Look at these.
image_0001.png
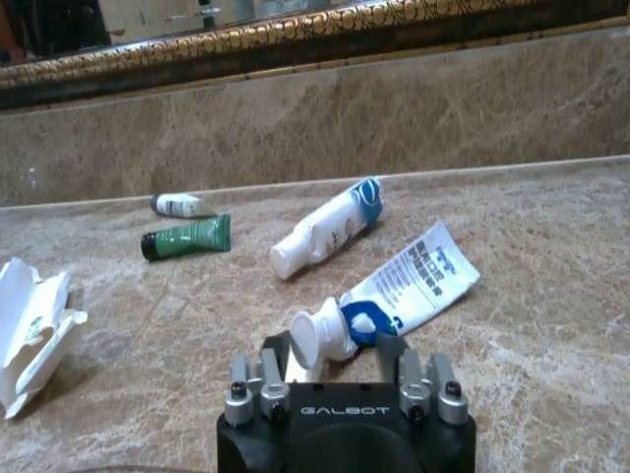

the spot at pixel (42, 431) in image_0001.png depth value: 21.4 cm
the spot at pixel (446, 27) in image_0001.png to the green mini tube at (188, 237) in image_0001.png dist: 37.6 cm
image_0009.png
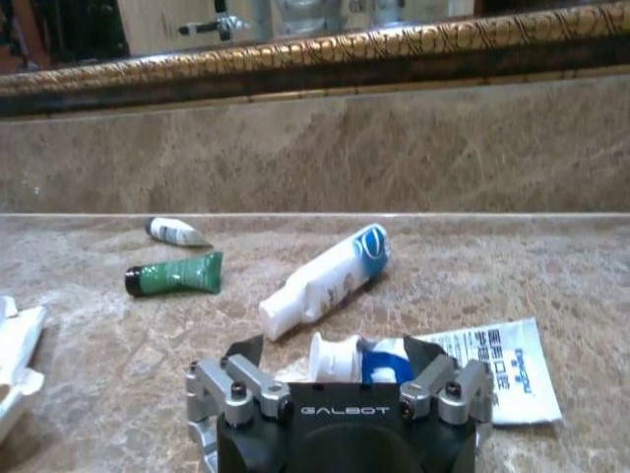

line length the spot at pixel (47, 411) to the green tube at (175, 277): 13.1 cm
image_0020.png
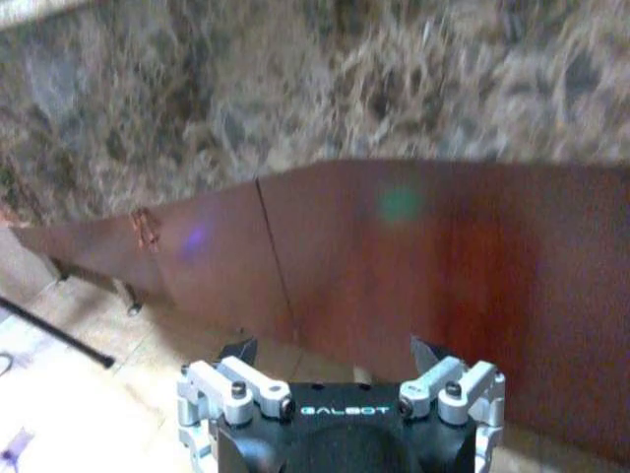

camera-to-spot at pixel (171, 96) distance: 36.5 cm
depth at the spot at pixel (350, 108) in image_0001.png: 46.1 cm
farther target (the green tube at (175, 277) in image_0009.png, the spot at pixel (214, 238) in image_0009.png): the spot at pixel (214, 238) in image_0009.png
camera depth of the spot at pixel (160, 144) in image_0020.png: 40.0 cm
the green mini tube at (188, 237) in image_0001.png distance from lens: 36.9 cm
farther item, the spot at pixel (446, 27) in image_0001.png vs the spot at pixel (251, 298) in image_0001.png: the spot at pixel (446, 27) in image_0001.png
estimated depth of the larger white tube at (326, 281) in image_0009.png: 28.7 cm
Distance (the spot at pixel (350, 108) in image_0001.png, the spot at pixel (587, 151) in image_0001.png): 32.2 cm
